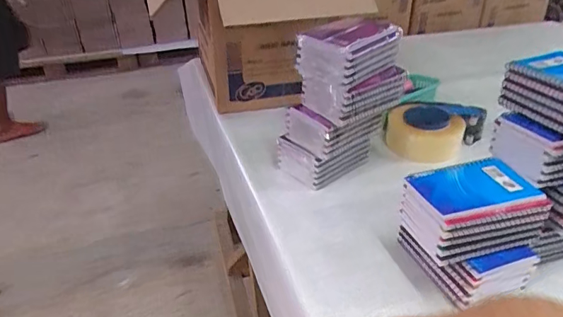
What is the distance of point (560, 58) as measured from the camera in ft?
1.671

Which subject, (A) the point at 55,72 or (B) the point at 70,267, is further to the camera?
(A) the point at 55,72

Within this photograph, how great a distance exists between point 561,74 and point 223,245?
1219 mm

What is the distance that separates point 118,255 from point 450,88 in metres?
1.230

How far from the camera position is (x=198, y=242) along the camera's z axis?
1572 millimetres

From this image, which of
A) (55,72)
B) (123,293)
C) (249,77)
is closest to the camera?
(249,77)

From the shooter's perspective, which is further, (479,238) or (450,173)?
(450,173)

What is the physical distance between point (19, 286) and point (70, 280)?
0.174 metres

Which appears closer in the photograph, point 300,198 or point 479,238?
point 479,238

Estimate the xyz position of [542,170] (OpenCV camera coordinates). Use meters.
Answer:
(0.280, 0.013, 0.482)

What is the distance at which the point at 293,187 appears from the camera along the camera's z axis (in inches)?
27.59

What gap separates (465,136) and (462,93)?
31.2 centimetres

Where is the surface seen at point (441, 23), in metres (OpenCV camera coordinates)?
(0.473, -0.398, 1.326)

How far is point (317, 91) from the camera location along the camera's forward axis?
24.47 inches

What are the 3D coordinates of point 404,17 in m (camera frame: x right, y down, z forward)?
(0.352, -0.402, 1.280)

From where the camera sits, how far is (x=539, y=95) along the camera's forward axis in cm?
49.2

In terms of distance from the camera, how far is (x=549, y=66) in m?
0.499

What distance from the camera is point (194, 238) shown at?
158.2 centimetres

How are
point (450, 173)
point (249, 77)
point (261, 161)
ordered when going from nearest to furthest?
point (450, 173) → point (249, 77) → point (261, 161)

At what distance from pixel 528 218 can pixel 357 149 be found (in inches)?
10.53

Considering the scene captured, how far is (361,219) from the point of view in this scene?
1.991ft

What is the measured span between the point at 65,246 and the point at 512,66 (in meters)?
1.575

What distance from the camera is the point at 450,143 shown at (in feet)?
2.417
